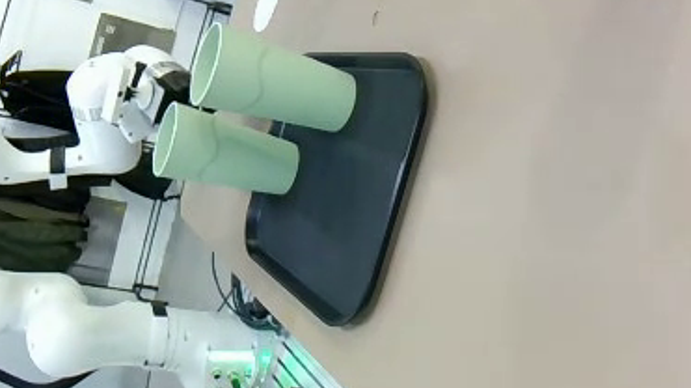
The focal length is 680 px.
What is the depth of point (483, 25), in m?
0.52
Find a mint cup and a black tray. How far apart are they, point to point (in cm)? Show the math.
Mint cup: at (243, 73), depth ≈ 62.7 cm
Black tray: at (321, 239), depth ≈ 71.0 cm
Difference in the image plane ≈ 17.4 cm
Depth difference = 71.0 - 62.7 = 8.3 cm
Straight-line distance = sqrt(difference in the image plane^2 + depth difference^2) = sqrt(17.4^2 + 8.3^2) = 19.3 cm
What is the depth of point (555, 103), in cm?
44.0
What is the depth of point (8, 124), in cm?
393.2
